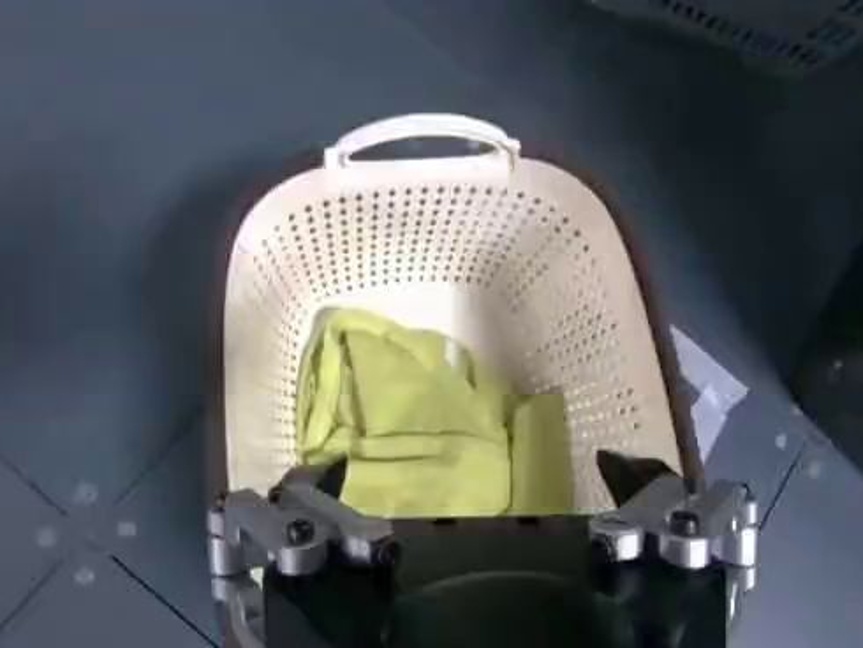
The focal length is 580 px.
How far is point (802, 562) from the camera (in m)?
0.605
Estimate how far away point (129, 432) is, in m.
0.554
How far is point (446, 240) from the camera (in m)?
0.543
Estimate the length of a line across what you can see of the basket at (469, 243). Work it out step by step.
Real span ≈ 29.5 cm
Opposite edges: (224, 295), (656, 321)
Span in pixels = √((656 − 224)² + (321 − 295)²) = 433 px
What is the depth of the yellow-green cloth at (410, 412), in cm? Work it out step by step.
Real span ≈ 25.3 cm
Opposite edges: (296, 412), (562, 412)
Span in pixels = 562 − 296 = 266 px
Distance = focal length × real span / span in pixels = 580 × 25.3 / 266 = 55.2 cm
